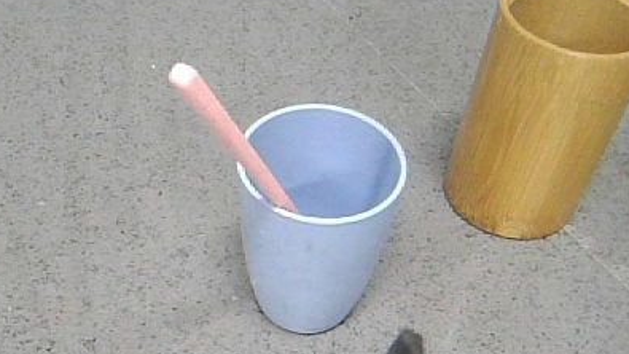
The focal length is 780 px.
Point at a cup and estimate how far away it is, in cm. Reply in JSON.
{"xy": [339, 165], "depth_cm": 40.3}
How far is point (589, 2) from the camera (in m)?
0.43
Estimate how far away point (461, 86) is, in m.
0.57
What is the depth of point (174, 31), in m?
0.60
